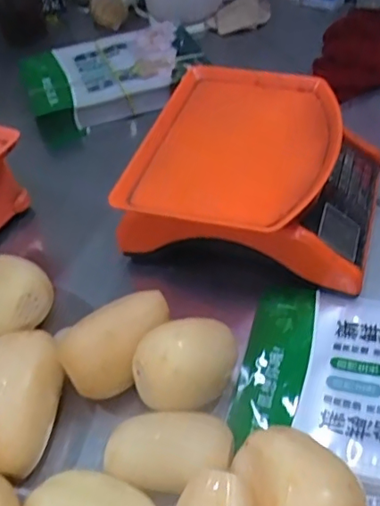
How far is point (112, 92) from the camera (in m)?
0.909
